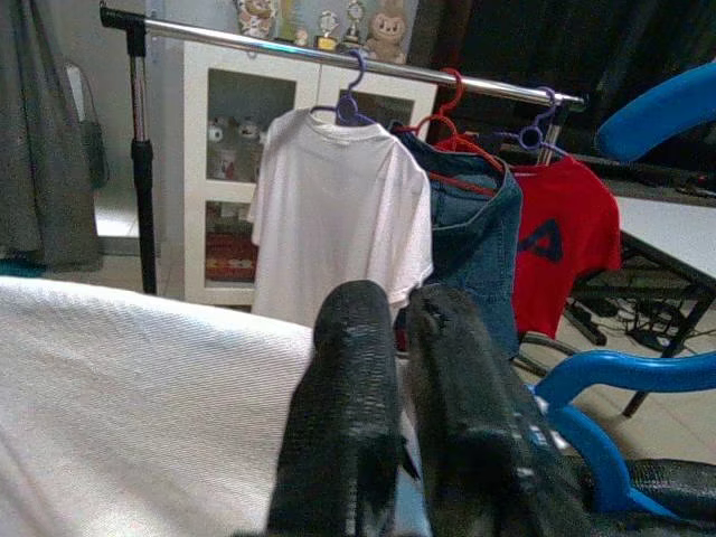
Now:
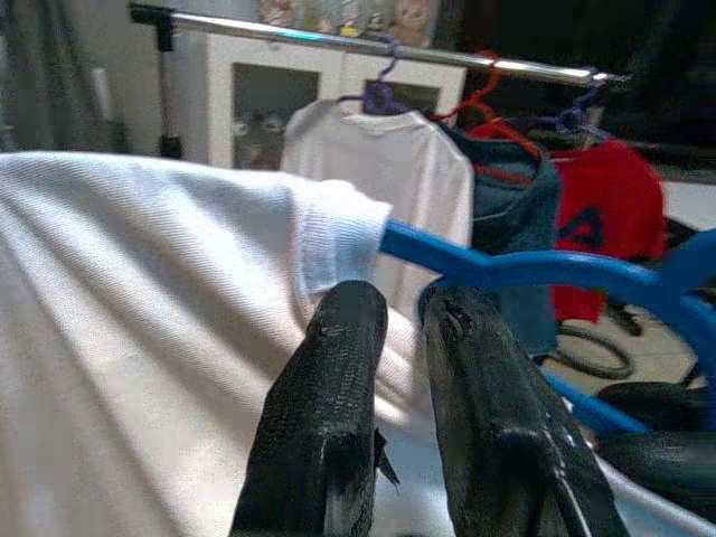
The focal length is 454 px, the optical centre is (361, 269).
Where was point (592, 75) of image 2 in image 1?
[553, 94]
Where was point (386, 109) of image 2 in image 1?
[353, 120]
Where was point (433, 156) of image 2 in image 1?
[395, 167]
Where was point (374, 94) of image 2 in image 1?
[341, 105]
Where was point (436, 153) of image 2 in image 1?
[398, 165]
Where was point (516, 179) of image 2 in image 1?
[480, 190]
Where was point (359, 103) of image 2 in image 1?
[331, 113]
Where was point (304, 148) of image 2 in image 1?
[280, 156]
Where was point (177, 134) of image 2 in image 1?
[148, 138]
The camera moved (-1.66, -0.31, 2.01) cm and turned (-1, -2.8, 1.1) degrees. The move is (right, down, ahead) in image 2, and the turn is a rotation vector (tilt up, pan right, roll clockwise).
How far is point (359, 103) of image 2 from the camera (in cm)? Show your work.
Same point in image 1: (331, 113)
Lens distortion: small
Without the rotation = (331, 113) rotated by (1, 2.8, -1.1) degrees = (350, 105)
Disparity in x = 350 − 359 = -9 px, too small to triangulate
Depth by eye ≈ 73.1 cm
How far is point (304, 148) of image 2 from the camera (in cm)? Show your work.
Same point in image 1: (280, 156)
Lens distortion: small
Without the rotation = (280, 156) rotated by (1, 2.8, -1.1) degrees = (300, 150)
Disparity in x = 300 − 304 = -4 px, too small to triangulate
Depth by eye ≈ 78.8 cm
